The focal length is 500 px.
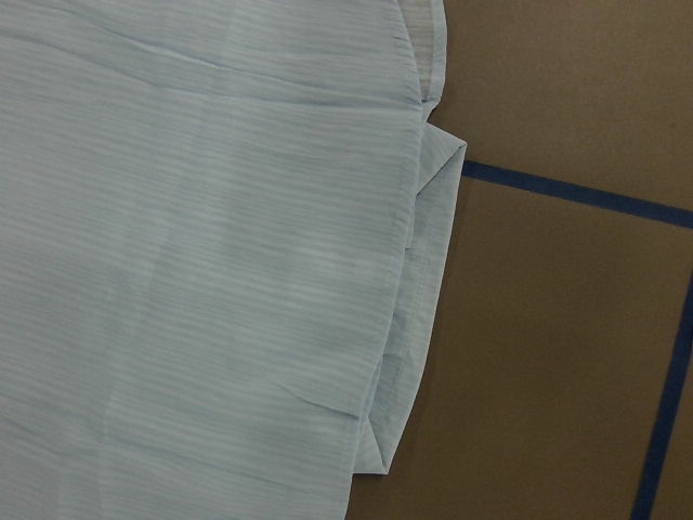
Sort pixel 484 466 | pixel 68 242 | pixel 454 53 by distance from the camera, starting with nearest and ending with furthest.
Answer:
pixel 484 466
pixel 454 53
pixel 68 242

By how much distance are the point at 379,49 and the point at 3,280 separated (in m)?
0.29

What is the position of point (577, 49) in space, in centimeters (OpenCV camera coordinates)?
(13.7, -12.5, 29.9)

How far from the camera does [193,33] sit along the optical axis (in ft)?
1.09

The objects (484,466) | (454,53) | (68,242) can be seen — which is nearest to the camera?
(484,466)

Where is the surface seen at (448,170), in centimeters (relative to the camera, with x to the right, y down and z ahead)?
(6.1, -5.3, 30.2)

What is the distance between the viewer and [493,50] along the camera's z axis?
30.6 centimetres

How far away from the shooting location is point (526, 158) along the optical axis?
0.30 meters

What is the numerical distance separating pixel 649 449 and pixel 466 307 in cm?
12.5

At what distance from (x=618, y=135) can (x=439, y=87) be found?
0.357 feet

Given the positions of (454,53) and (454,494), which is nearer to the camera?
(454,494)

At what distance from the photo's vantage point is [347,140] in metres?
0.31

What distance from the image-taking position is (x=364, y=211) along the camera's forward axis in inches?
12.11

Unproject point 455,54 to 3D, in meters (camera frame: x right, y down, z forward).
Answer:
(0.066, -0.126, 0.309)

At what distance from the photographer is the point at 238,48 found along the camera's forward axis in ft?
1.08

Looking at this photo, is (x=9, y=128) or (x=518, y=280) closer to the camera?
(x=518, y=280)

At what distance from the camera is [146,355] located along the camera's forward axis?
31.4 centimetres

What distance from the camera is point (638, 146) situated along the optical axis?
29.1 cm

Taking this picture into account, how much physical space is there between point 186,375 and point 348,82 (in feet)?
0.69

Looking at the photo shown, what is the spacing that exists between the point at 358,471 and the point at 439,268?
0.13 metres

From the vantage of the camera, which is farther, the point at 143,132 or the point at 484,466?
the point at 143,132

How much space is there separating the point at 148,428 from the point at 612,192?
1.023 ft

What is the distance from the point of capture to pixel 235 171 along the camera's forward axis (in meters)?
0.32
